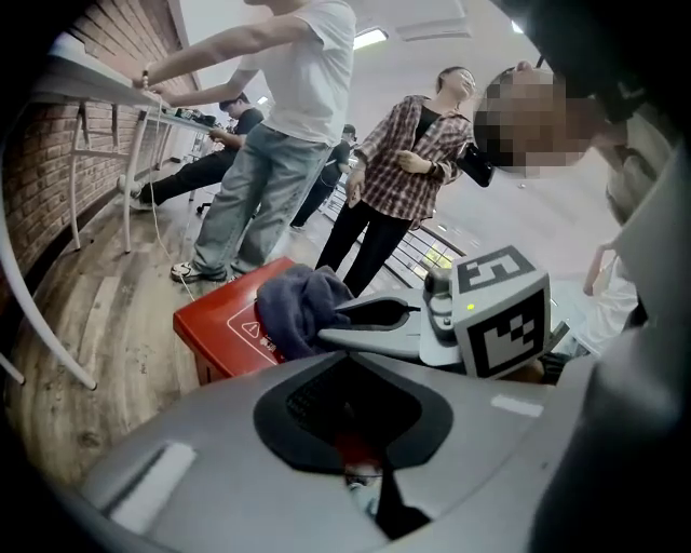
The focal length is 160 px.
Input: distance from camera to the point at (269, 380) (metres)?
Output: Somewhere near 0.063 metres.
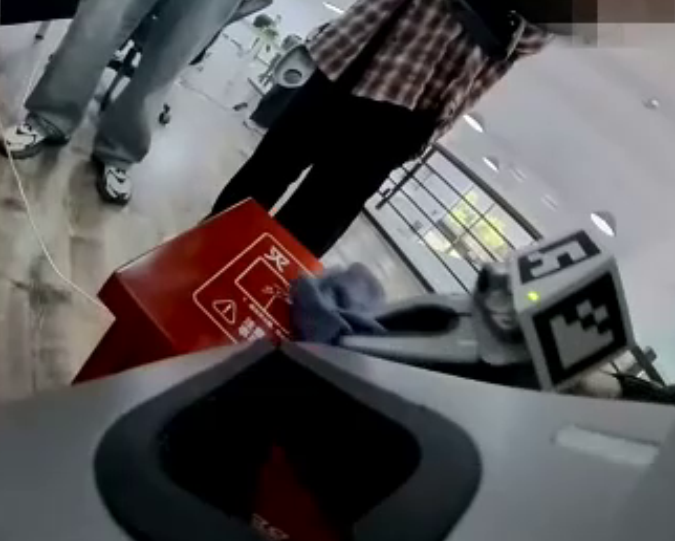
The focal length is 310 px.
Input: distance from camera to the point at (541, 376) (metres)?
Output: Somewhere near 0.172 metres.
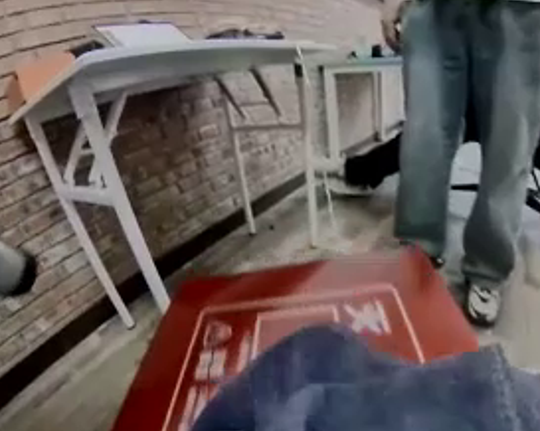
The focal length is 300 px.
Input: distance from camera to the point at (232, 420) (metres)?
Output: Somewhere near 0.093 metres.
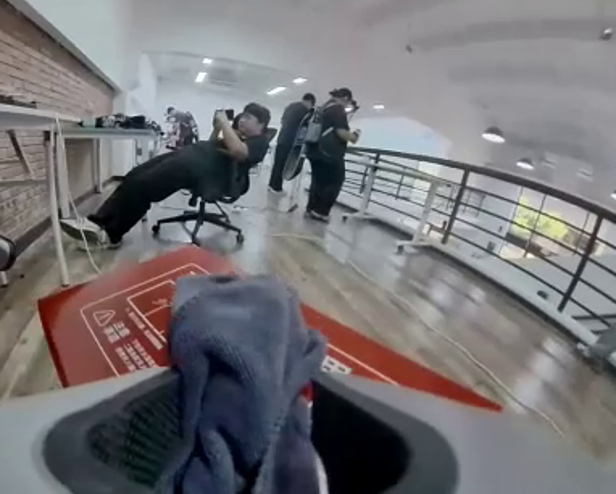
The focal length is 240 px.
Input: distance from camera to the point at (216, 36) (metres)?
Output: Somewhere near 2.902 metres.
